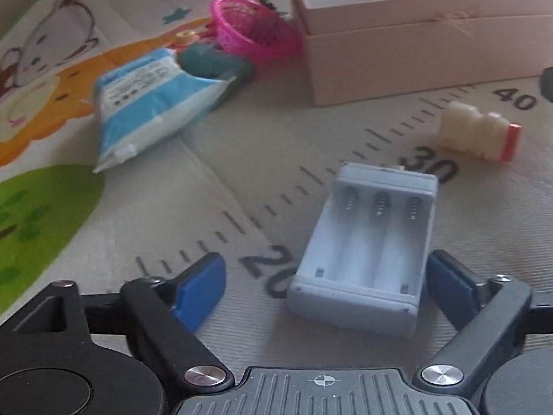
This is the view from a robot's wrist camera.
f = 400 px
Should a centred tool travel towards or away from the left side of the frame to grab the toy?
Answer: Away from
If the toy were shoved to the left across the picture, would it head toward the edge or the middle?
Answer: The middle
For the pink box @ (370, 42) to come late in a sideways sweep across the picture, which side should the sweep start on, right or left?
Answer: Left
